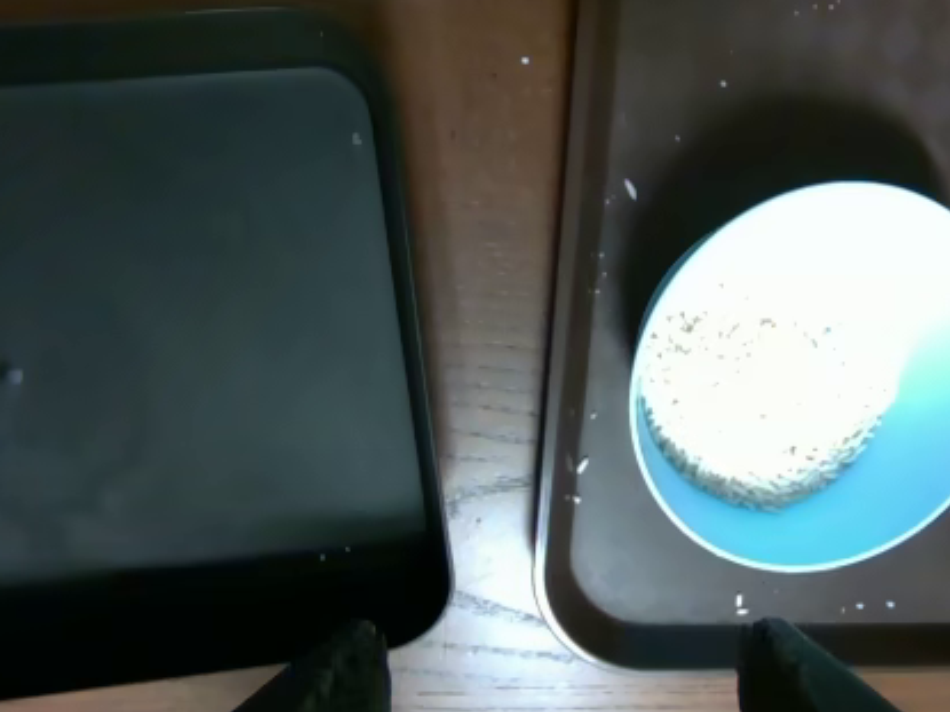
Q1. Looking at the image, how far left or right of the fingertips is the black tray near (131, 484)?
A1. Left: 14.3 cm.

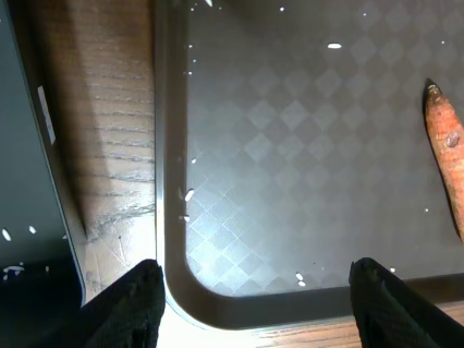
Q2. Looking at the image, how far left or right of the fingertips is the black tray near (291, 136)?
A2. Right: 2.0 cm.

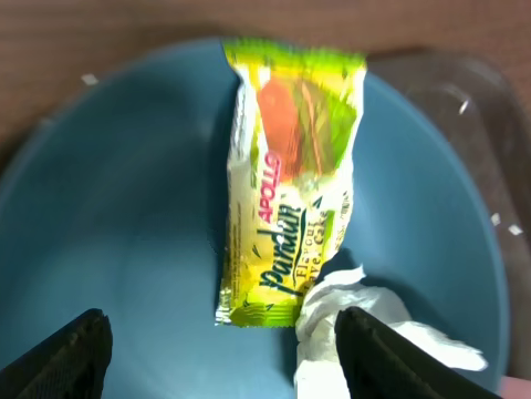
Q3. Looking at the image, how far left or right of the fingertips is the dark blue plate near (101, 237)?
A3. Left: 5.3 cm.

